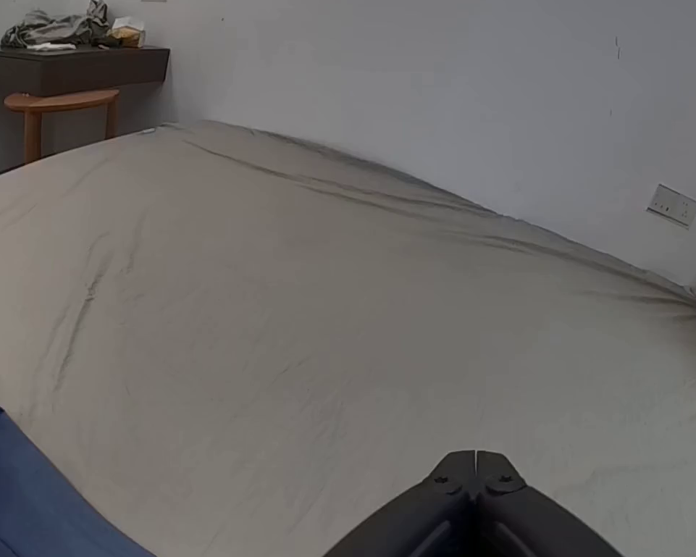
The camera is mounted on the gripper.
### I'd like to know which is nearer the camera: the surface at 608,319 or the surface at 568,255.
The surface at 608,319.

### I'd like to know which is nearer the camera: the surface at 521,216 or the surface at 494,327.
The surface at 494,327.

### I'd like to know which is nearer the camera: the surface at 400,227 or the surface at 390,524.
The surface at 390,524.

### Give the depth of the surface at 669,122 relative to the camera. Roughly is fine. Spell it out.
Ninety-four centimetres.

### What's the distance between the surface at 400,227 and the surface at 568,255? Roughly is fine. Spell it out.
Fifty-two centimetres.

### Distance between the surface at 608,319 and the surface at 494,327 please
Roughly is fine. Spell it out.
Thirty-four centimetres.

